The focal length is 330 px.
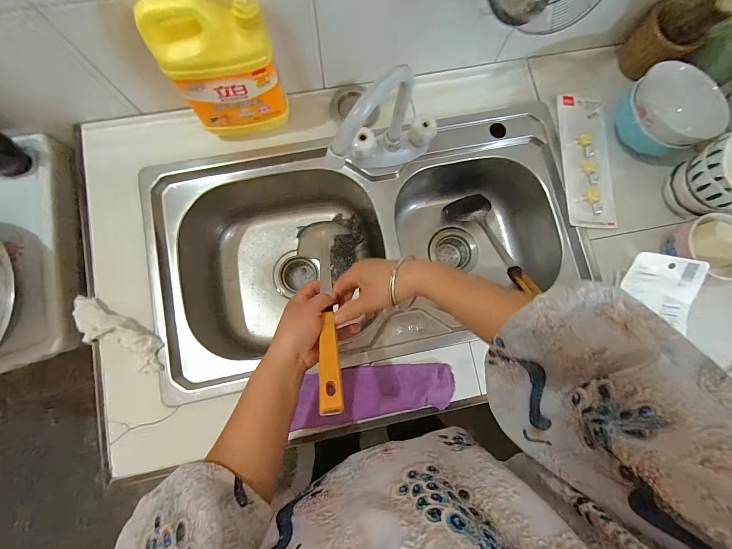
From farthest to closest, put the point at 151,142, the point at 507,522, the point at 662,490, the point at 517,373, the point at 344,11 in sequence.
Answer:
the point at 151,142 > the point at 344,11 > the point at 517,373 > the point at 507,522 > the point at 662,490

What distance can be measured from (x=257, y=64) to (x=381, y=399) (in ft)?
1.678

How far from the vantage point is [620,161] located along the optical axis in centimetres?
60.0

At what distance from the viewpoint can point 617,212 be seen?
59.3cm

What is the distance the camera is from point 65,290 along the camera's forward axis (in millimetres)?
576

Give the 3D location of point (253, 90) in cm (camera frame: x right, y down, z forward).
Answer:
(-16.3, -26.7, 47.6)

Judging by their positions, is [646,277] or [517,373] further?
[646,277]

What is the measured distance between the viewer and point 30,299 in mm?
561

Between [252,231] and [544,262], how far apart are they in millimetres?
637

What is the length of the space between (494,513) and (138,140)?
0.765m

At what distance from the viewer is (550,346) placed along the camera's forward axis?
12.20 inches

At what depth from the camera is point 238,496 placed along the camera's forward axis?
292 millimetres

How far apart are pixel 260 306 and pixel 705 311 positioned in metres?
0.878

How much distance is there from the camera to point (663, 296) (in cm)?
51.5

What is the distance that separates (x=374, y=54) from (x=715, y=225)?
63.4 centimetres

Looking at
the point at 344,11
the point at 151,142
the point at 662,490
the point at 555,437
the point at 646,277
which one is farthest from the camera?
the point at 151,142

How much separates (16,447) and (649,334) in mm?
2136

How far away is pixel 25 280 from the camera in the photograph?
22.28 inches

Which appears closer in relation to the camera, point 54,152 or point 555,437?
point 555,437

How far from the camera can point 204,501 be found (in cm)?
26.6

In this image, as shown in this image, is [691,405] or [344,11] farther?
[344,11]

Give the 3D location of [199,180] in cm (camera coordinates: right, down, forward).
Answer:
(-30.5, -17.2, 60.1)

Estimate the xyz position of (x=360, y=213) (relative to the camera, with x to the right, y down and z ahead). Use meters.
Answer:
(-0.013, -0.142, 0.764)
